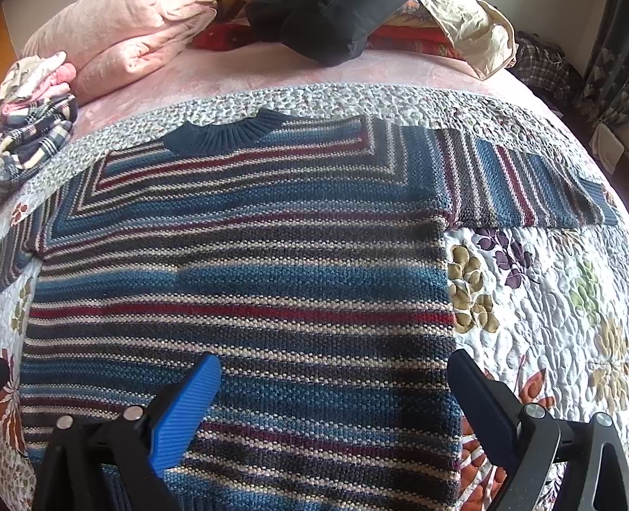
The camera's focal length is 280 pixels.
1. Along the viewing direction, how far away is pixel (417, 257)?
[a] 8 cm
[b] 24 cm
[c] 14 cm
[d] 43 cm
[b] 24 cm
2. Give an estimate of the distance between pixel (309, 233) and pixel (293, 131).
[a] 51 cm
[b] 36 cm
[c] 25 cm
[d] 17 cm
[d] 17 cm
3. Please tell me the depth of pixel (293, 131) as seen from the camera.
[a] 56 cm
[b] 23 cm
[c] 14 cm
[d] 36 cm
[d] 36 cm
